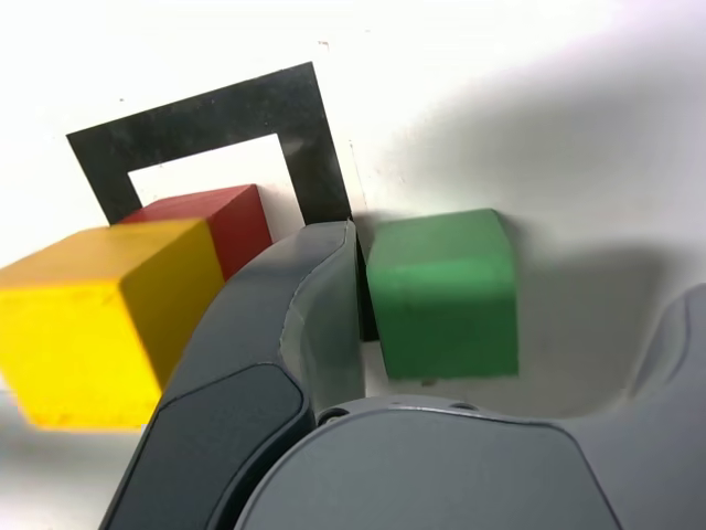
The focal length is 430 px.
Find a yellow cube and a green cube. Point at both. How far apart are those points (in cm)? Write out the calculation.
Yellow cube: at (102, 309), depth ≈ 8.7 cm
Green cube: at (442, 269), depth ≈ 11.7 cm
Difference in the image plane ≈ 7.6 cm
Depth difference = 11.7 - 8.7 = 3.0 cm
Straight-line distance = √(difference in the image plane² + depth difference²) = √(7.6² + 3.0²) = 8.2 cm
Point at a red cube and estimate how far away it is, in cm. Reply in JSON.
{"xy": [232, 210], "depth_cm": 13.6}
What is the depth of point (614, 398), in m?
0.173
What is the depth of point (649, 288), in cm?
15.1
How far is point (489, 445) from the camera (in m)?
0.055
